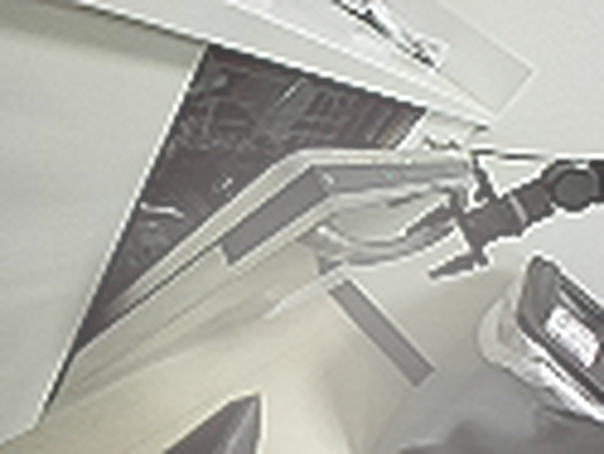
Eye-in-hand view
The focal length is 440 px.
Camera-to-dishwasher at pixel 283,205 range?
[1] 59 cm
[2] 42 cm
2
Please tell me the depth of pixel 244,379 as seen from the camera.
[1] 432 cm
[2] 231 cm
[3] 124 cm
3
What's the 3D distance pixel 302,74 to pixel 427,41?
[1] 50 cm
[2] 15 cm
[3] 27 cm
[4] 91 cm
4
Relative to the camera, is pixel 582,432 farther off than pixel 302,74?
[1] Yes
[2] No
2
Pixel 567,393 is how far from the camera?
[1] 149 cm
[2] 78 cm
2
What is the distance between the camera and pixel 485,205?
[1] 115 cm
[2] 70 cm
2
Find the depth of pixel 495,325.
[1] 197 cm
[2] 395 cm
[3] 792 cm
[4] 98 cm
4
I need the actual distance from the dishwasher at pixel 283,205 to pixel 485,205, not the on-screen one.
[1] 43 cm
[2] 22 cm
1
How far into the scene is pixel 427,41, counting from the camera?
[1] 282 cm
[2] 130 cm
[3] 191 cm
2
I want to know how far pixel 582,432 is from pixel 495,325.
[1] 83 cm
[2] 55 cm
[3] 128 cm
1
